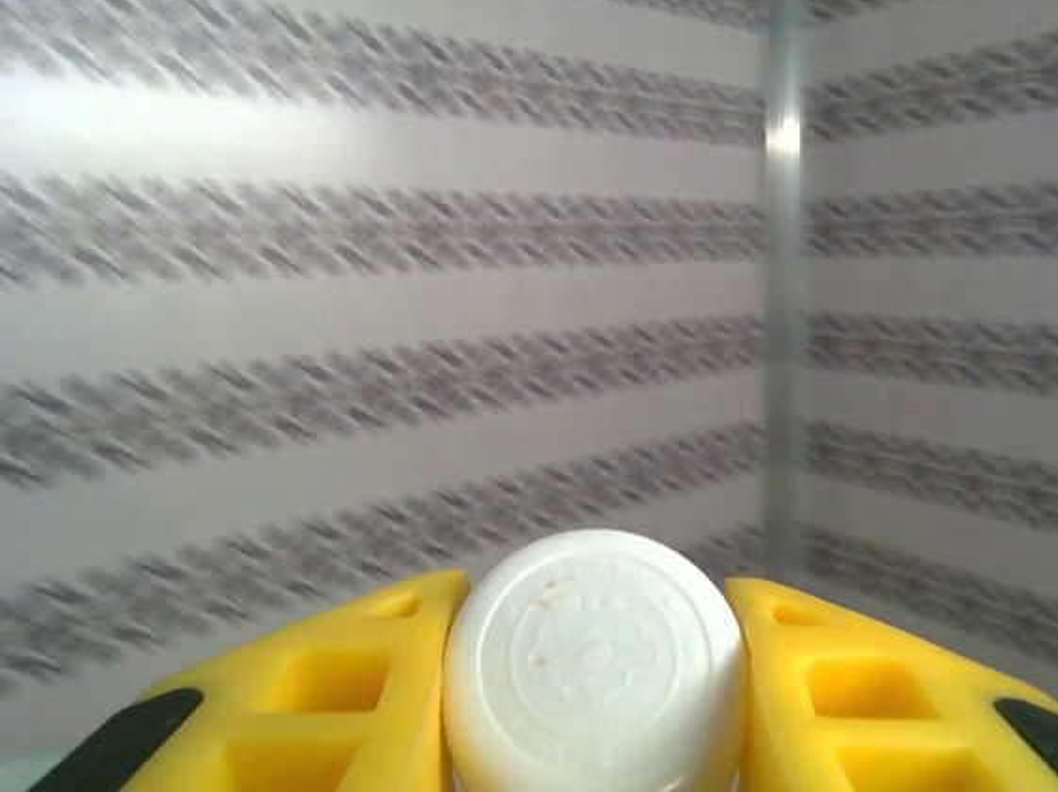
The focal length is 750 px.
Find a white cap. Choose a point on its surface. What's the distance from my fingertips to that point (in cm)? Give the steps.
Where the fingertips would meet: at (597, 616), depth: about 9.4 cm
White cap: at (596, 660), depth: about 6.9 cm
Ahead = object depth - fingertip depth = 6.9 - 9.4 = -2.5 cm
Right of the fingertips: about 0.0 cm
Down from the fingertips: about -0.5 cm
Total distance = sqrt(ahead^2 + right^2 + down^2) = sqrt((-2.5)^2 + 0.0^2 + (-0.5)^2) = 2.5 cm
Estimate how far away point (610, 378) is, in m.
0.788
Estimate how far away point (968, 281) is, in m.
0.749
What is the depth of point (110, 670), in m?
0.524
